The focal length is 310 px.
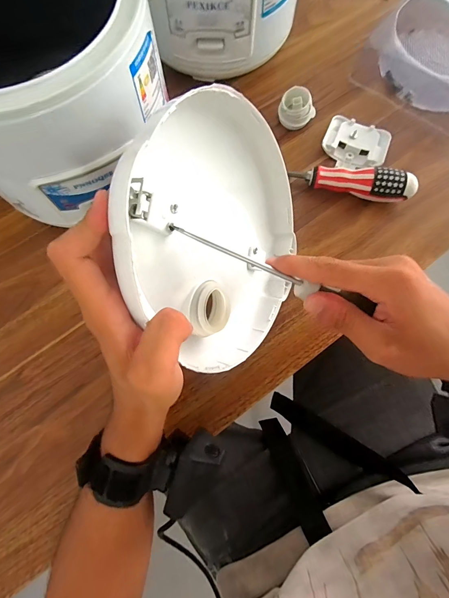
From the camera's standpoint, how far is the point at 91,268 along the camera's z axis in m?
0.170

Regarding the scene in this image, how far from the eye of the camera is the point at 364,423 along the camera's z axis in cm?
44.9

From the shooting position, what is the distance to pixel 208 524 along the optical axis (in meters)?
0.434

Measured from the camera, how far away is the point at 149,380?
0.166 metres

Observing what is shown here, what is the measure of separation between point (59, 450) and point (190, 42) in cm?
45.8

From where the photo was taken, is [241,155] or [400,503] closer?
[241,155]

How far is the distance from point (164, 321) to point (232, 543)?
1.328 feet

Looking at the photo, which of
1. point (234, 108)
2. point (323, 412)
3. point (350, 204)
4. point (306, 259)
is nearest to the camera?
point (306, 259)

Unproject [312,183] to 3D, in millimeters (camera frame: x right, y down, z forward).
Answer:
(104, -136, 362)

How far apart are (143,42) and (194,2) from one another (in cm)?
14.7

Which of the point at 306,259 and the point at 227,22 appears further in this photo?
the point at 227,22

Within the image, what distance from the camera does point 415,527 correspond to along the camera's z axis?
0.281 m

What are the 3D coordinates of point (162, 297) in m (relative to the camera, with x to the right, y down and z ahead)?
(-0.044, -0.001, 0.221)

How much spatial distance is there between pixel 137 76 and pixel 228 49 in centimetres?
19.0

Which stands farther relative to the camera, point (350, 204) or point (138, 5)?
point (350, 204)

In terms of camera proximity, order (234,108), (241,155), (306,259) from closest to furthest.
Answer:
(306,259)
(234,108)
(241,155)

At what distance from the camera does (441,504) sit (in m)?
0.295

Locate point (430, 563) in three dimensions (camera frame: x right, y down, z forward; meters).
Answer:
(0.163, 0.209, 0.249)

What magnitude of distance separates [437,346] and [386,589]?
22.1cm

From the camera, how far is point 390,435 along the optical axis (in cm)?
42.7

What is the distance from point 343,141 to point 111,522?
0.453 metres

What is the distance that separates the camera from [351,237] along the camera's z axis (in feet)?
1.175

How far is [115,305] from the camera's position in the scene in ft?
0.583
